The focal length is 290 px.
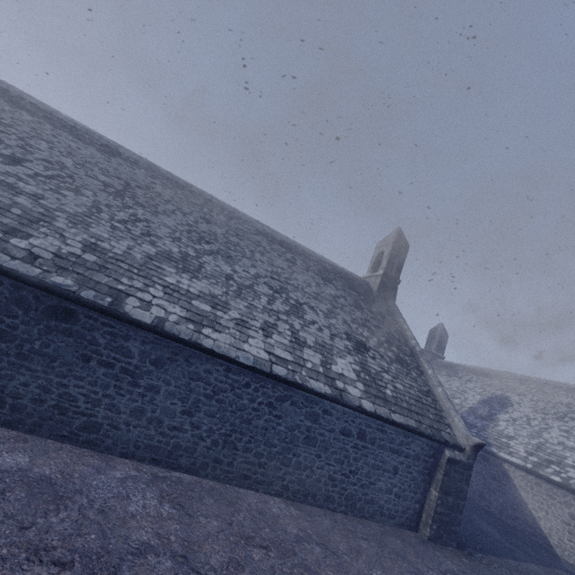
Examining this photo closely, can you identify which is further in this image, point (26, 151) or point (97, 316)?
point (26, 151)

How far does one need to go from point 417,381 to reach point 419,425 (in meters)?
2.34

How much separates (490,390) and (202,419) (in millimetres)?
23838

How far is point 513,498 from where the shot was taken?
14.9 meters

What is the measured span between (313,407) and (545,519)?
14.8 m

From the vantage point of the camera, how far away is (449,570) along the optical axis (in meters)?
7.41

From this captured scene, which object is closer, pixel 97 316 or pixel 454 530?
pixel 97 316

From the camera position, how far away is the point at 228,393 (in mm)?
7305

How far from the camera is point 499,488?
1561 cm

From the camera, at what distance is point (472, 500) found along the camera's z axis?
16.2 metres

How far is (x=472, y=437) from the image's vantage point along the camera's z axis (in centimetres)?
971

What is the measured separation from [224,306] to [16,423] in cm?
499

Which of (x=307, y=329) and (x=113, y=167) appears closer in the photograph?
(x=307, y=329)

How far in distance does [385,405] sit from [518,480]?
1253 centimetres

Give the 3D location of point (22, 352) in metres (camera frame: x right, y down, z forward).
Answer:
(-5.48, 1.34, 5.93)

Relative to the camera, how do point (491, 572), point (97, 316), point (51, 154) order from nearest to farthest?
point (97, 316) → point (491, 572) → point (51, 154)

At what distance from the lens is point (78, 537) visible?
4.05 metres

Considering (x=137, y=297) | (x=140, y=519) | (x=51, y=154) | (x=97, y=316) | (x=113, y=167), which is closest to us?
(x=140, y=519)

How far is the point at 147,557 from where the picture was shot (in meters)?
4.19

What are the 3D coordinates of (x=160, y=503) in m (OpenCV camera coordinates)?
(-2.40, 4.09, 5.44)

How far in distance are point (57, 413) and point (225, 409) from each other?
3.50 metres

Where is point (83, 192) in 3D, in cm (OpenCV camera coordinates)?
(-635, -294, 893)

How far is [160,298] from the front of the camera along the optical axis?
24.3 feet
